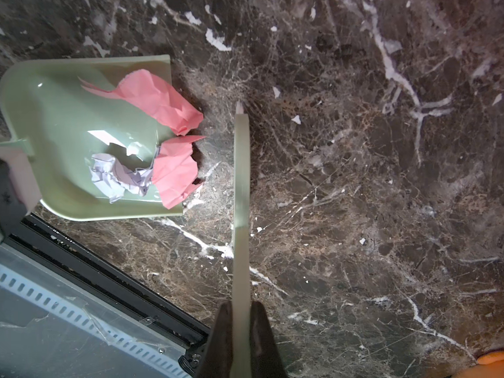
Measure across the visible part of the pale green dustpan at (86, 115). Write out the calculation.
Real span ≈ 13.3 cm
Opposite edges: (83, 58), (93, 219)
Apparent span = √((93 - 83)² + (219 - 58)²) = 161 px
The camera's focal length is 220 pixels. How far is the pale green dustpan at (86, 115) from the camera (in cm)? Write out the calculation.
Depth = focal length · real span / apparent span = 220 · 13.3 / 161 = 18.2 cm
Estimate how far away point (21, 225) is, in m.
0.24
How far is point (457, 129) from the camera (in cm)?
19.2
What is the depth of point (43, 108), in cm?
17.6
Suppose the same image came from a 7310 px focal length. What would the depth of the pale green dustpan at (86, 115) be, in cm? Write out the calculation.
Depth = focal length · real span / apparent span = 7310 · 13.3 / 161 = 603.9 cm
